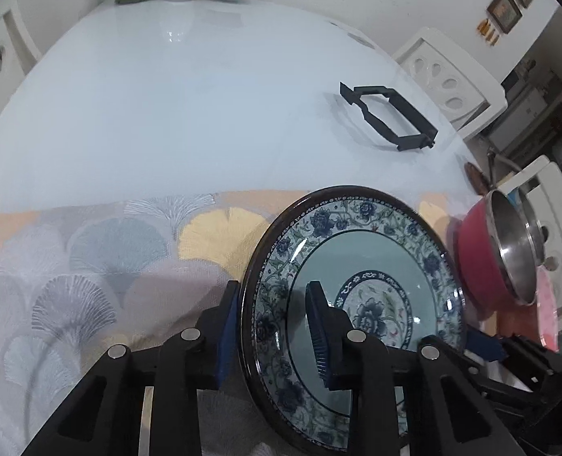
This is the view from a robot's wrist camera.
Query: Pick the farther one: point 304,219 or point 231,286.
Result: Point 304,219.
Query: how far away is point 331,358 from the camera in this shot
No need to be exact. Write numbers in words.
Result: Sixty-nine millimetres.
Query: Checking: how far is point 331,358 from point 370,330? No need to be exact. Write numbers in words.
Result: Seventy-nine millimetres.
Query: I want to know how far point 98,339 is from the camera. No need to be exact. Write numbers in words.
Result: Eighty-seven millimetres.
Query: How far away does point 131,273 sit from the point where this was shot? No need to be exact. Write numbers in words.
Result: One hundred eight millimetres.
